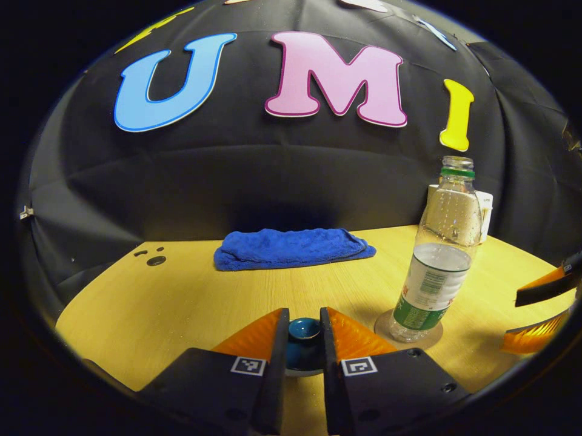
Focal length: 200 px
Depth of point (250, 247) from the viewer? Measure in cm. Leave out the unit. Answer: 41.5
Any folded blue cloth in view? True or false? Answer: True
